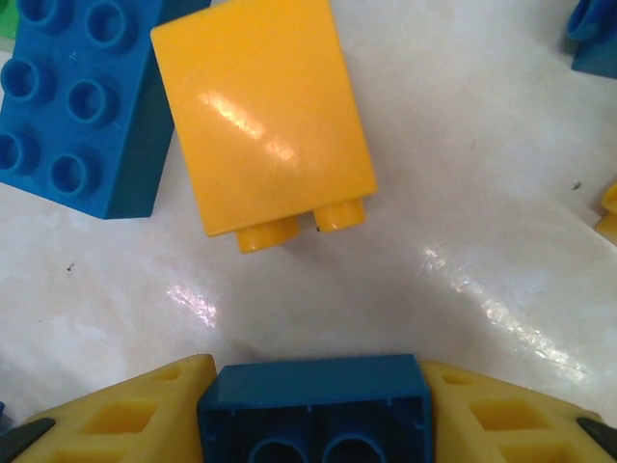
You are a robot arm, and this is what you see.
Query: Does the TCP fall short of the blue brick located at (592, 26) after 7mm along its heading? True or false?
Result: true
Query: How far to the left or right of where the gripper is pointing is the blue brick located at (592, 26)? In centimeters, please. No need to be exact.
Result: right: 6cm
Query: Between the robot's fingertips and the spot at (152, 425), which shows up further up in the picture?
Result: the robot's fingertips
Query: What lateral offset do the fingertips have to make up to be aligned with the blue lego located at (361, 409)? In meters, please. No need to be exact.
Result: right: 0.01m
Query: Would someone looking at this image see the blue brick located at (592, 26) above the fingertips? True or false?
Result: true
